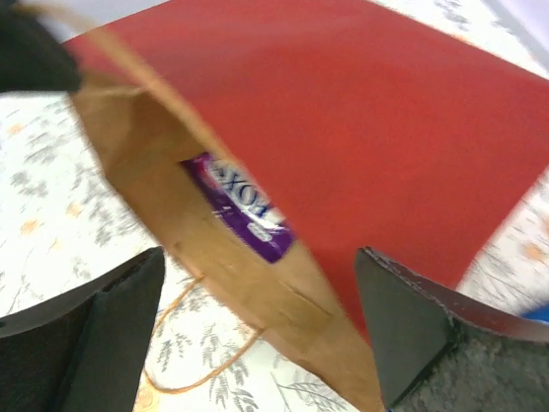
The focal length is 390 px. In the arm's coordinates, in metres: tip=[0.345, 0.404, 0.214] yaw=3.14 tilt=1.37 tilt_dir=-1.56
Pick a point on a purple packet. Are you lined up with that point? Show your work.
Purple packet: pixel (243, 208)
Where the gripper would land if lowered vertically: (274, 343)
Offset right in the image: about -0.027 m
Offset up in the image: about 0.122 m
Image right, in the arm's axes = (cos(yaw), sin(yaw)) = (cos(3.14), sin(3.14)) = (-1.000, 0.002)
Image up, in the arm's axes = (-sin(yaw), cos(yaw)) = (-0.002, -1.000)
Move = offset right * image right + offset up * image up = -0.027 * (-1.000, 0.002) + 0.122 * (-0.002, -1.000) = (0.027, -0.122) m
New position = tip + move = (0.345, 0.404) + (0.027, -0.122) = (0.372, 0.282) m
Length of the move = sqrt(0.027^2 + (-0.122)^2) = 0.125 m
Lined up (within 0.02 m)? 0.125 >= 0.02, so no
